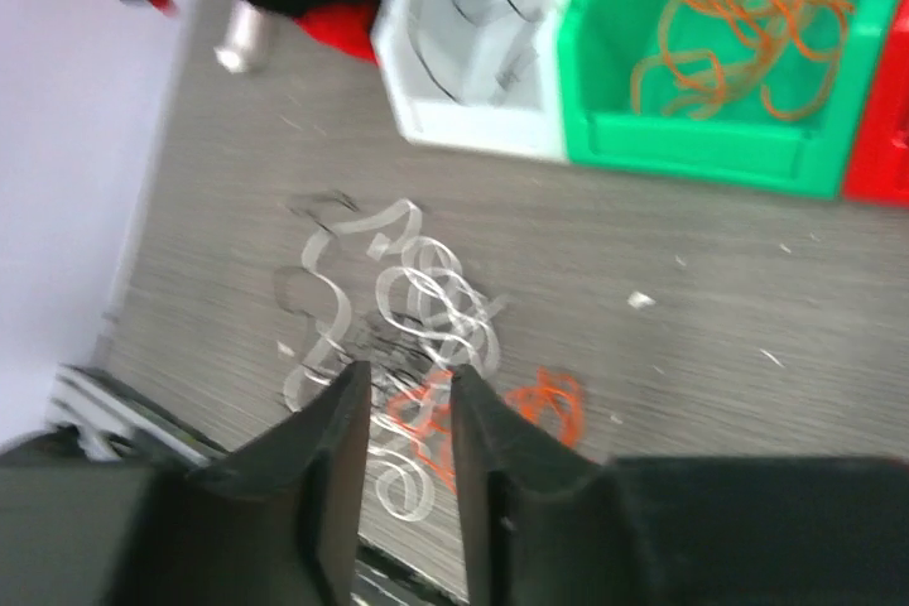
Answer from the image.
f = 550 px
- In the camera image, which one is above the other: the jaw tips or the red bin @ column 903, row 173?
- In the camera image, the red bin @ column 903, row 173 is above the jaw tips.
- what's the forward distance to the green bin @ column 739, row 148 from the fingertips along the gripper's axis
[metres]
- 0.115 m from the fingertips.
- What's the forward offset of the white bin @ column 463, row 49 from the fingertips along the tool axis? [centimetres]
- Something like 27.7 cm.
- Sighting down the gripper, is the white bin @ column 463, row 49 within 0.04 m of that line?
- No.
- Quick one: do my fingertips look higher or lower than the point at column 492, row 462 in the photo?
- The fingertips are higher in the photo.
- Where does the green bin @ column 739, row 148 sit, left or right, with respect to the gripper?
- Right, I think.
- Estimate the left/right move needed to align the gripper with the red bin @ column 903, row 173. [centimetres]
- 18.0 cm right, roughly.
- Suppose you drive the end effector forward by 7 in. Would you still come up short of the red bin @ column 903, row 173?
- No.
